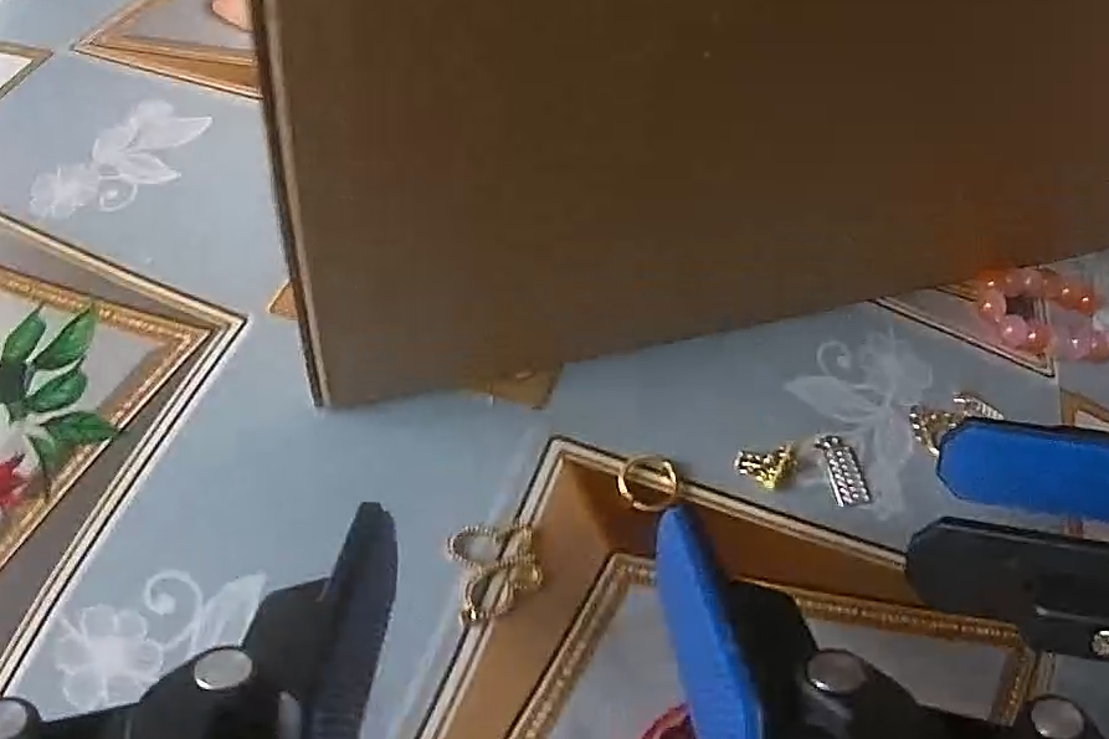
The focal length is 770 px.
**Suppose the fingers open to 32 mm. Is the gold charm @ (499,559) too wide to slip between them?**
no

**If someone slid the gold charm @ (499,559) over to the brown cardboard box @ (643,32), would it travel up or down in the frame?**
up

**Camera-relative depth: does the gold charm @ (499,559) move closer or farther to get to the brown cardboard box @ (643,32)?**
closer

